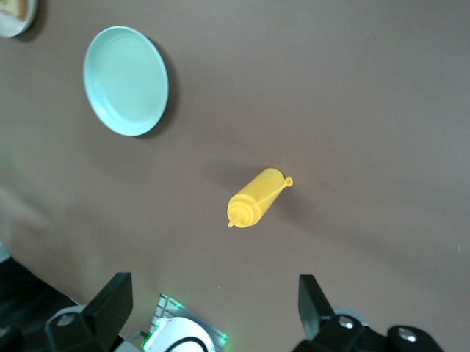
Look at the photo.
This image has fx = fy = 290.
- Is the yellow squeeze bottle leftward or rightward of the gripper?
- right
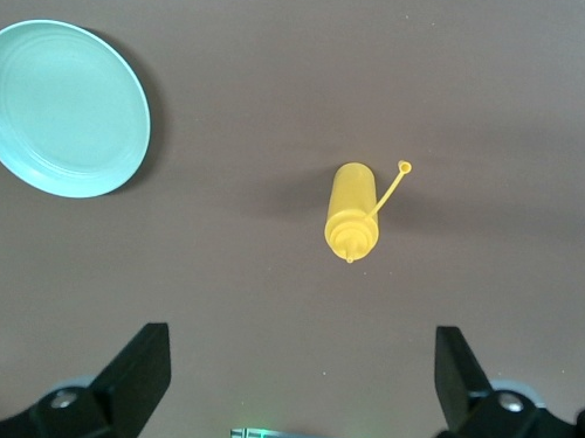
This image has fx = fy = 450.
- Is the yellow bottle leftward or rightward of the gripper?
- right
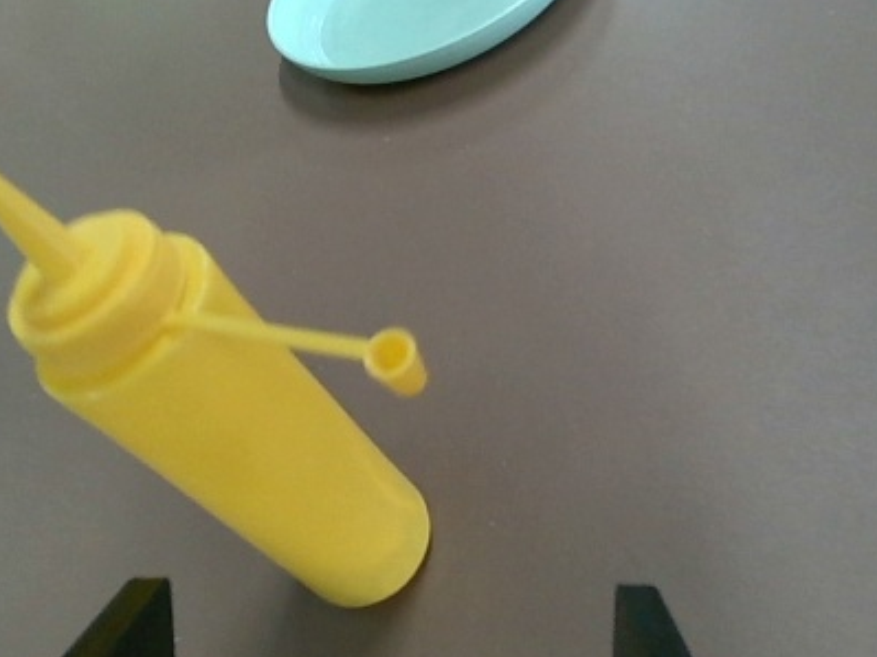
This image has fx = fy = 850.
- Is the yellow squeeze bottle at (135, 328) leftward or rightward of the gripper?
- left
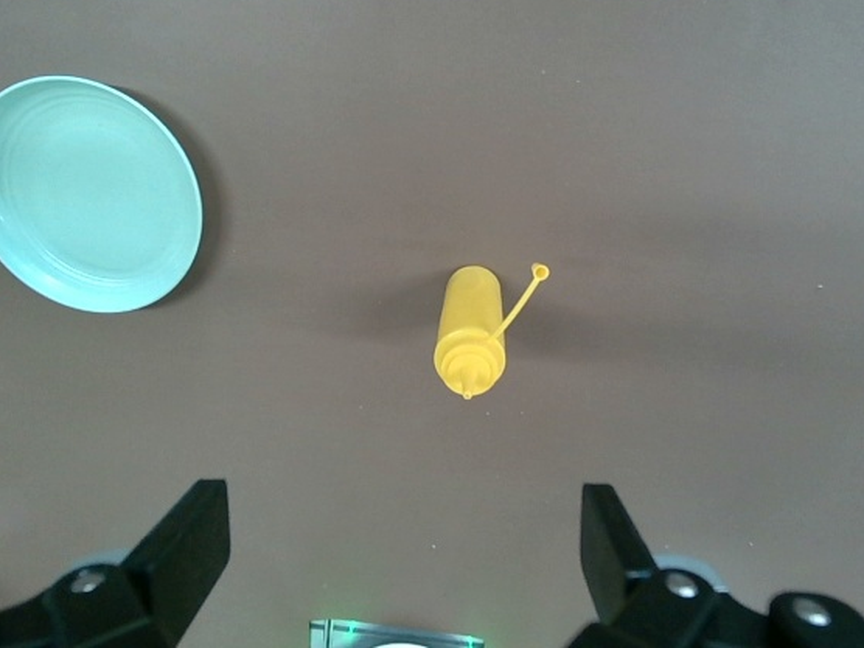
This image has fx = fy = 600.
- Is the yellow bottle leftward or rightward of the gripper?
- right
